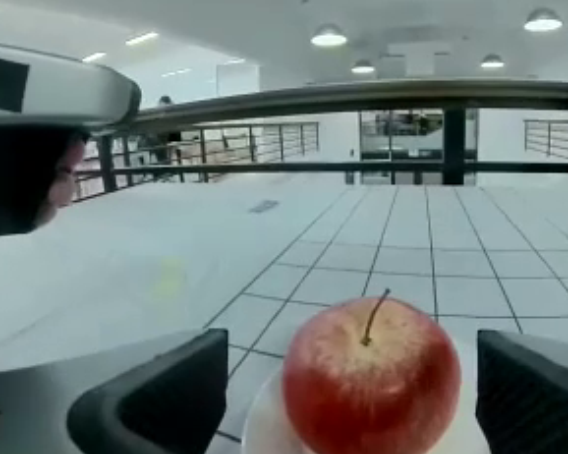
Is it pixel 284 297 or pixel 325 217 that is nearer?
pixel 284 297

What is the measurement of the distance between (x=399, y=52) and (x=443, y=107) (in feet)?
18.346

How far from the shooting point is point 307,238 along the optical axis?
0.430 meters

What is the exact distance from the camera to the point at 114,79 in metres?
0.114

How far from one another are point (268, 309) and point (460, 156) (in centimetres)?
70.8

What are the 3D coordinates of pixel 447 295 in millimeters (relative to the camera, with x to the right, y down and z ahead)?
(149, 69, 249)

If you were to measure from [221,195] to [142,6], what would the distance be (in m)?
3.360

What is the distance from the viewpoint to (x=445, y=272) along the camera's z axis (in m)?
0.288

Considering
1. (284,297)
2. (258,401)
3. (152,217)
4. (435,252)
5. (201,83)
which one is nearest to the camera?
(258,401)

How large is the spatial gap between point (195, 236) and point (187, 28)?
13.248ft

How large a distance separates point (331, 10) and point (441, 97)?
16.404 ft

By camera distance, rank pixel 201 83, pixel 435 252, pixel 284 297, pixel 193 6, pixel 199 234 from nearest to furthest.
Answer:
1. pixel 284 297
2. pixel 435 252
3. pixel 199 234
4. pixel 193 6
5. pixel 201 83

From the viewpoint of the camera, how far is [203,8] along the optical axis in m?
3.318

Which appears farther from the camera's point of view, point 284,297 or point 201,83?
point 201,83

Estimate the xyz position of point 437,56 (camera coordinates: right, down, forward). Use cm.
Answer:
(302.9, -346.7, 481.0)

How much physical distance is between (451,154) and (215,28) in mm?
4256

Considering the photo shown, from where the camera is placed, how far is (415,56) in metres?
4.834

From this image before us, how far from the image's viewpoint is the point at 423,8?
12.564 ft

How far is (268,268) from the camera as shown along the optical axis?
354mm

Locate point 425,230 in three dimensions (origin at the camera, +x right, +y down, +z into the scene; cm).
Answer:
(20.6, 1.0, 40.2)

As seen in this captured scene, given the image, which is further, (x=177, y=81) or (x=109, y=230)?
(x=177, y=81)

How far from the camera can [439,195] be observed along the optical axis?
1.877 feet

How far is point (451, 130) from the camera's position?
69.2 cm
